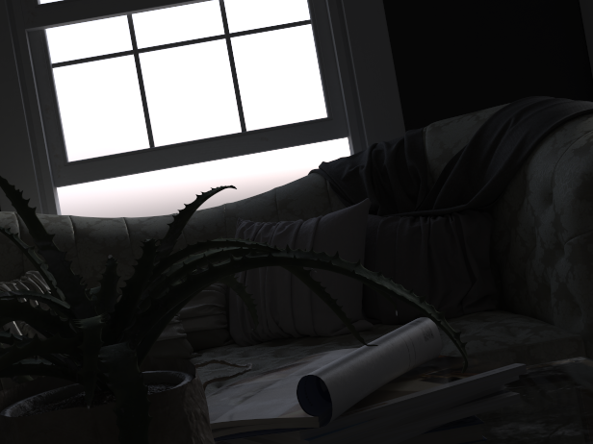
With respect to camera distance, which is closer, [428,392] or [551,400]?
[428,392]

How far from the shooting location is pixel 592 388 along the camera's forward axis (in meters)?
1.21

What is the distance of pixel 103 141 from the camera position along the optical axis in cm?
386

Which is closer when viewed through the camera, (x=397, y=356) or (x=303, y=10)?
(x=397, y=356)

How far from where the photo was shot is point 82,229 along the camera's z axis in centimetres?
326

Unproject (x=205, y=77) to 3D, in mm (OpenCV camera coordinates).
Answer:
(-418, -665, 3902)

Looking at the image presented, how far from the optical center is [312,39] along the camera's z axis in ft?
13.0

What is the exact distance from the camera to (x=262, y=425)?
3.00 feet

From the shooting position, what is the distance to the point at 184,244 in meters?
3.26

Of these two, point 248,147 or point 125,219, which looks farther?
point 248,147

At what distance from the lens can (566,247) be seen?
2.45 m

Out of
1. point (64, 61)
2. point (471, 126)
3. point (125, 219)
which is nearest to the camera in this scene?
point (471, 126)

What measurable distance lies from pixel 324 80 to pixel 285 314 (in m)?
1.44

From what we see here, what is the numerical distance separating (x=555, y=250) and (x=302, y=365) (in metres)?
1.59

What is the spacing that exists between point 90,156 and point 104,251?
79 cm

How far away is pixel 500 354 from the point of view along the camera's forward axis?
2.35m

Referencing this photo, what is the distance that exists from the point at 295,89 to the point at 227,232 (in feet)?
3.15

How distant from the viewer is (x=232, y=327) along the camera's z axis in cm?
304

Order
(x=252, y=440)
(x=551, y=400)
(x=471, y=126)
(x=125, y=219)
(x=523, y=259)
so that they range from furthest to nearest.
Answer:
(x=125, y=219) → (x=471, y=126) → (x=523, y=259) → (x=551, y=400) → (x=252, y=440)

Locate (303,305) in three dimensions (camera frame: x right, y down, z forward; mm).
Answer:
(23, 277, 2847)

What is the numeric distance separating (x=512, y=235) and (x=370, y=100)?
1.22 metres

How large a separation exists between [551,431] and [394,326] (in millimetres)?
1800

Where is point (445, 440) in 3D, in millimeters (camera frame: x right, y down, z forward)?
(176, 260, 1032)
